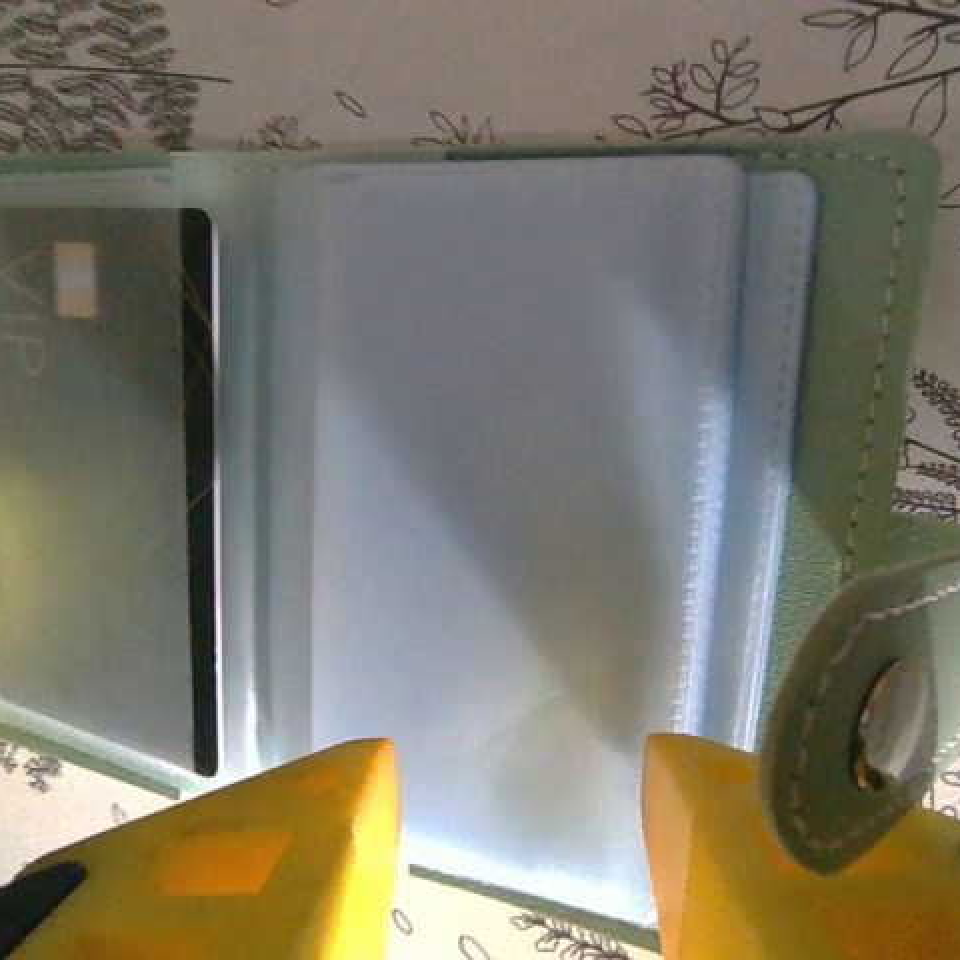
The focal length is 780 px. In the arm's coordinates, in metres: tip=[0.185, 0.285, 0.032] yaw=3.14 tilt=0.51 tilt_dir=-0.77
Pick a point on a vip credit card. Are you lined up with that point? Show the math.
Vip credit card: at (77, 483)
Spot straight below the gripper: (545, 747)
Offset right in the picture ≈ -0.077 m
Offset up in the picture ≈ 0.034 m
Picture right, in the arm's axes = (cos(yaw), sin(yaw)) = (cos(3.14), sin(3.14)) = (-1.000, 0.002)
Picture up, in the arm's axes = (-sin(yaw), cos(yaw)) = (-0.002, -1.000)
Move = offset right × picture right + offset up × picture up = -0.077 × (-1.000, 0.002) + 0.034 × (-0.002, -1.000) = (0.077, -0.034) m
New position = tip + move = (0.185, 0.285) + (0.077, -0.034) = (0.262, 0.251) m
Distance to move = √(0.077² + (-0.034)²) = 0.084 m
Lined up (within 0.02 m)? 0.084 ≥ 0.02, so no
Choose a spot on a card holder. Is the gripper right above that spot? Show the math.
Card holder: at (469, 503)
Spot straight below the gripper: (545, 747)
Offset right in the picture ≈ -0.009 m
Offset up in the picture ≈ 0.032 m
Picture right, in the arm's axes = (cos(yaw), sin(yaw)) = (cos(3.14), sin(3.14)) = (-1.000, 0.002)
Picture up, in the arm's axes = (-sin(yaw), cos(yaw)) = (-0.002, -1.000)
Move = offset right × picture right + offset up × picture up = -0.009 × (-1.000, 0.002) + 0.032 × (-0.002, -1.000) = (0.009, -0.032) m
New position = tip + move = (0.185, 0.285) + (0.009, -0.032) = (0.194, 0.253) m
Distance to move = √(0.009² + (-0.032)²) = 0.033 m
Lined up (within 0.02 m)? 0.033 ≥ 0.02, so no
